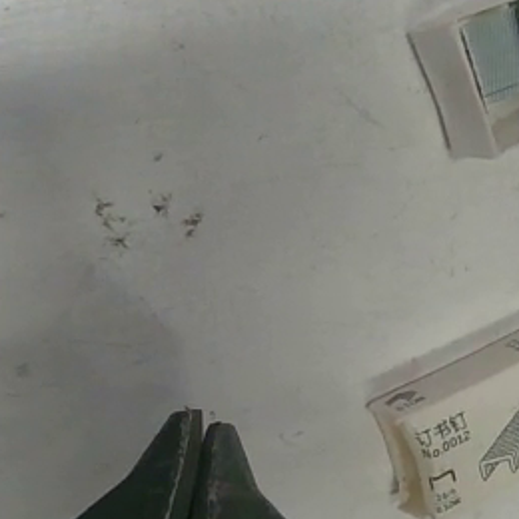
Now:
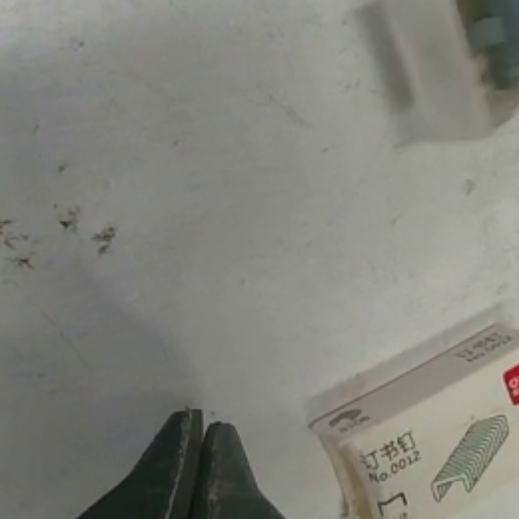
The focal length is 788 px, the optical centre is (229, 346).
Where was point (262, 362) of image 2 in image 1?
[326, 343]
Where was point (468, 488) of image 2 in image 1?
[513, 468]
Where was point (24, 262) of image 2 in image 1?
[120, 242]
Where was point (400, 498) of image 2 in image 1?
[449, 474]
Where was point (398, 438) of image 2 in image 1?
[450, 418]
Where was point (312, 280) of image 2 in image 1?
[376, 269]
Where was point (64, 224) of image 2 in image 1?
[157, 208]
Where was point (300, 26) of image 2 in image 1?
[376, 35]
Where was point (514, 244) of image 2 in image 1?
out of view
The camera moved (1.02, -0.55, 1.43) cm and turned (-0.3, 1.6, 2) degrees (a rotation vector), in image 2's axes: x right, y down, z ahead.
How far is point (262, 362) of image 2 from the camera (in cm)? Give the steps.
Same point in image 1: (326, 343)
Lens distortion: small
Without the rotation = (326, 343) rotated by (0.3, -1.6, -2) degrees = (304, 336)
Shift in x = 304 − 262 = 42 px
Pixels from centre = 304 − 229 = 75 px
Depth = (focal length × move right − pixels from centre × move ahead) ÷ shift = (788 × 1.02 − 75 × 1.43) ÷ 42 = (803.76 − 107.25) ÷ 42 = 696.51 ÷ 42 = 16.6 cm
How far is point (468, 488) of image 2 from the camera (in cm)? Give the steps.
Same point in image 1: (513, 468)
Lens distortion: small
Without the rotation = (513, 468) rotated by (0.3, -1.6, -2) degrees = (492, 453)
Shift in y = 453 − 488 = -35 px
Pixels from centre = 453 − 346 = 107 px
Depth = (focal length × move down − pixels from centre × move ahead) ÷ shift = (788 × (-0.55) − 107 × 1.43) ÷ (-35) = (-433.4 − 153.01) ÷ (-35) = -586.41 ÷ (-35) = 16.8 cm
